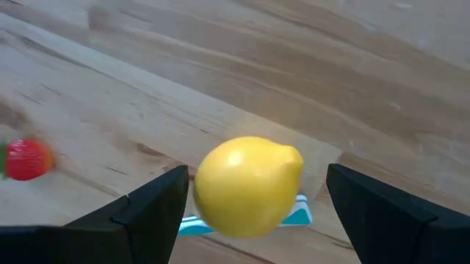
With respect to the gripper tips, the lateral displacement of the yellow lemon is 0.8 cm to the left.
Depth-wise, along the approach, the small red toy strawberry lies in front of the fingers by 3.9 cm.
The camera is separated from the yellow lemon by 9.4 cm.
